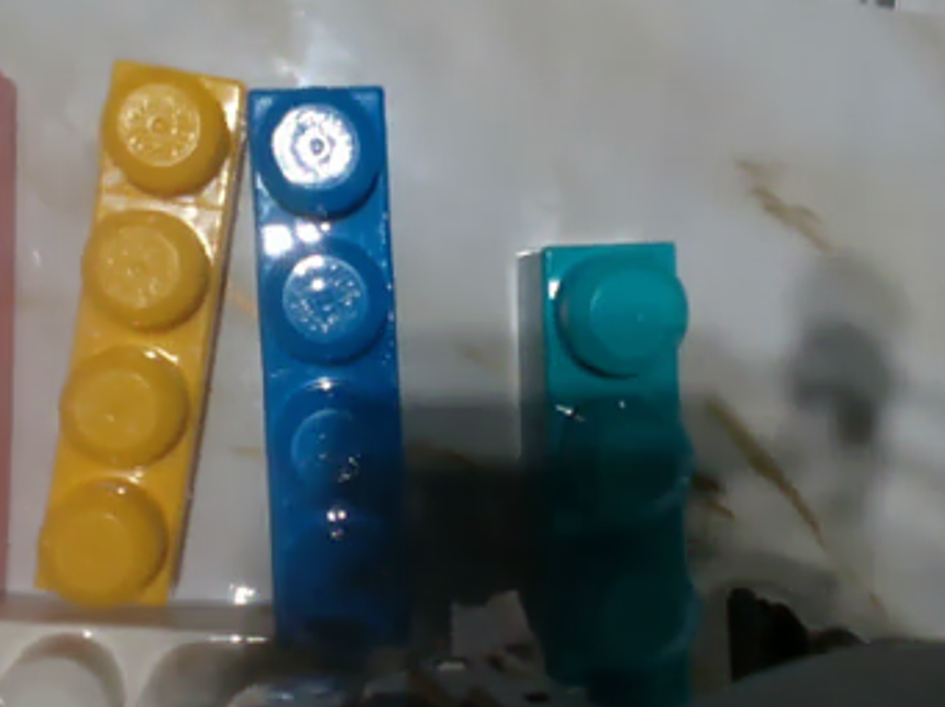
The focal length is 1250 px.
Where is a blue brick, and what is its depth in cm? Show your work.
Position in the image: (317, 128)
Endpoints: (315, 89), (346, 659)
Size in the image = √((346 - 315)² + (659 - 89)²) = 571 px
True size ≈ 12.7 cm
Depth = focal length · true size / size in the image = 1250 · 12.7 / 571 = 27.8 cm
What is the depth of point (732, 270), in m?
0.327
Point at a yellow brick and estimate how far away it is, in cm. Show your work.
Position in the image: (167, 134)
Endpoints: (103, 603), (181, 74)
Size in the image = √((181 - 103)² + (603 - 74)²) = 535 px
True size ≈ 11.9 cm
Depth = focal length · true size / size in the image = 1250 · 11.9 / 535 = 27.8 cm
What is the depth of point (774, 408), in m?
0.330
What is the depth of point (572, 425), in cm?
28.2
